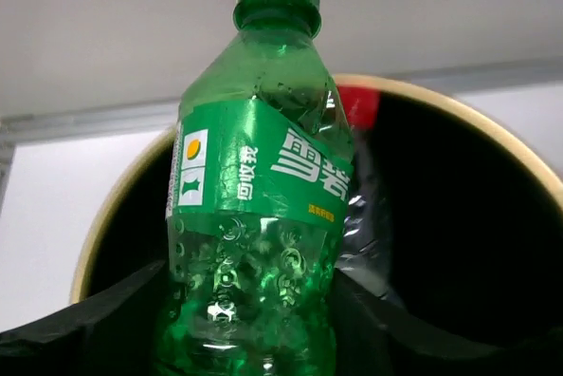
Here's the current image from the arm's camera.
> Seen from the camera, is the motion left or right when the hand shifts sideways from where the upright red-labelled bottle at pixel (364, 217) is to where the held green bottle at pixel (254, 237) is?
left
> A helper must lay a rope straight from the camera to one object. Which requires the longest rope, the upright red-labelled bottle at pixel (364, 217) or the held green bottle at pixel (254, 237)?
the upright red-labelled bottle
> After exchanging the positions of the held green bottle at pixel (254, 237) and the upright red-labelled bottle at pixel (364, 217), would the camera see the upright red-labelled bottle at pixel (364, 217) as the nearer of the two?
yes
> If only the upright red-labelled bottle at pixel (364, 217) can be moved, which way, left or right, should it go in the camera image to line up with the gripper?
left
